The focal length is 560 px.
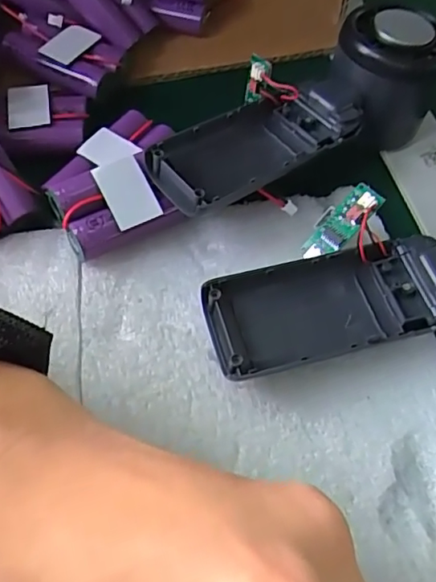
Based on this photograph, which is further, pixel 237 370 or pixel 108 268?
pixel 108 268

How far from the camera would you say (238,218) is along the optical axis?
267mm

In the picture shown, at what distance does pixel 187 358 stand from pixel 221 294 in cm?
3.0

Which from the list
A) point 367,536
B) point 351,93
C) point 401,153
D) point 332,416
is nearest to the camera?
point 367,536

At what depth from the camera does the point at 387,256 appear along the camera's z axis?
0.241 meters

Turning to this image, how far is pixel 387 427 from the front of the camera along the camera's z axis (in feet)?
0.709

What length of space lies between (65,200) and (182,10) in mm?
164

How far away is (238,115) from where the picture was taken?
0.263 meters

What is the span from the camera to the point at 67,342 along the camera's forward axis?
0.226m

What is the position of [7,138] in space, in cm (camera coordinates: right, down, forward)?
(-10.5, -7.6, 27.6)

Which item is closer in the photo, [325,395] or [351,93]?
[325,395]

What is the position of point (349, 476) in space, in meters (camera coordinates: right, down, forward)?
(0.048, 0.067, 0.208)

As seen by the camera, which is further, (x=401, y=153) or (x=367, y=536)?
(x=401, y=153)

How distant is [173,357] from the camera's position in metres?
0.227

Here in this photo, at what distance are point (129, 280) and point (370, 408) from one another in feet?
0.365

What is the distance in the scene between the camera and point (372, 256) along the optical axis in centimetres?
24.3

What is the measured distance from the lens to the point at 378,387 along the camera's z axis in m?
0.223

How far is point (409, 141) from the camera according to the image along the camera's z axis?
0.307 meters

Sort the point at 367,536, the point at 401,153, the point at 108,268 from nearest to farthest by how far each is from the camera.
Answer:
the point at 367,536
the point at 108,268
the point at 401,153

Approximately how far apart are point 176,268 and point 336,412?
0.090m

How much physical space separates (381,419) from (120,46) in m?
0.236

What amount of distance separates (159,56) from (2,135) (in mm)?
107

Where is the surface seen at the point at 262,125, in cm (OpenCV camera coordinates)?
(2.1, -8.0, 27.0)
